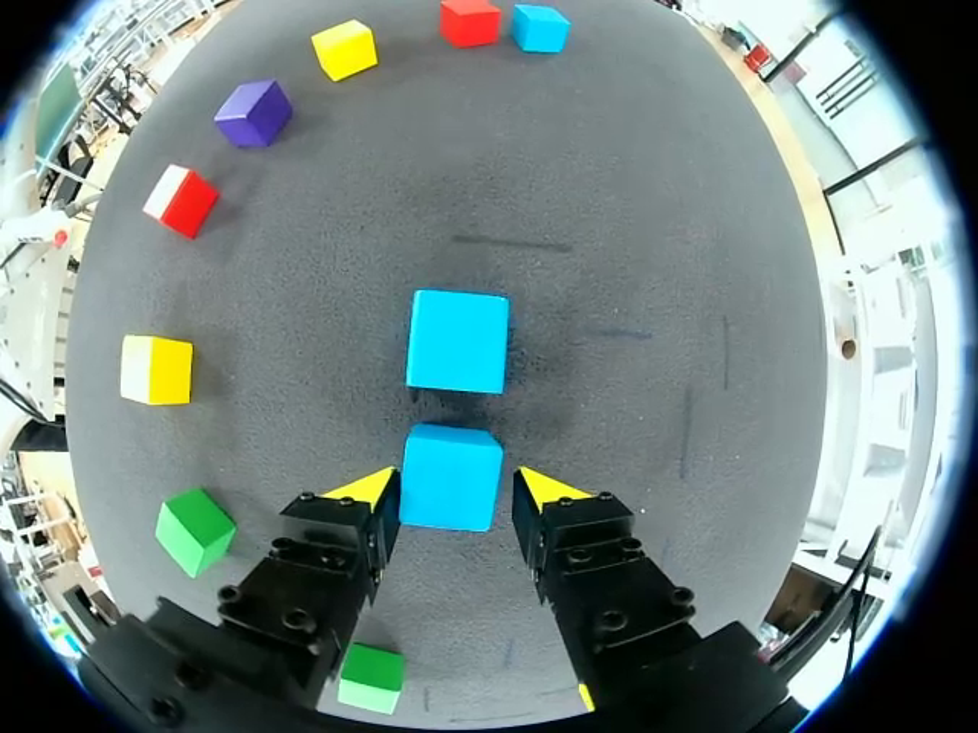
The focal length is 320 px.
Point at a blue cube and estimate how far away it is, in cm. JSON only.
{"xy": [453, 475], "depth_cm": 9.4}
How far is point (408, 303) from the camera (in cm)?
12.7
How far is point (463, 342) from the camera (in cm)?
9.7
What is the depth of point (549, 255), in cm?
13.2
